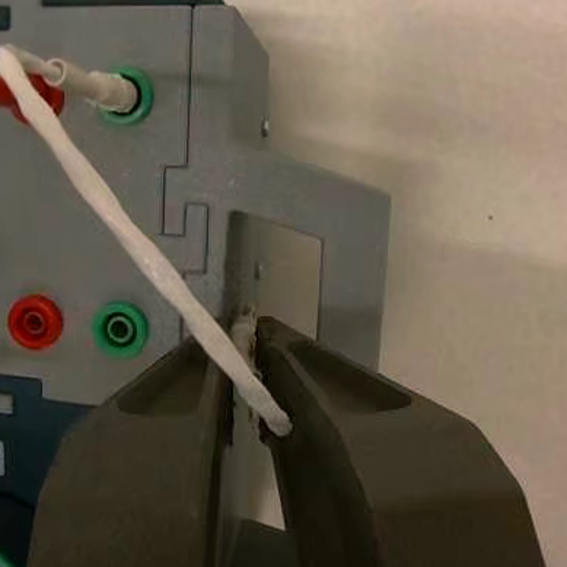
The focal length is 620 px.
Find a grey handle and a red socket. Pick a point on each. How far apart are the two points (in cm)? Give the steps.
Grey handle: at (354, 233), depth ≈ 13.9 cm
Red socket: at (35, 324), depth ≈ 15.8 cm
Offset across the image ≈ 8.0 cm
Depth offset = 15.8 − 13.9 = 1.9 cm
Straight-line distance = √(offset across the image² + depth offset²) = √(8.0² + 1.9²) = 8.2 cm
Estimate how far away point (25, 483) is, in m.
0.165
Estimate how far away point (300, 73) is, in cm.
21.9
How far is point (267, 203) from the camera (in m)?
0.142
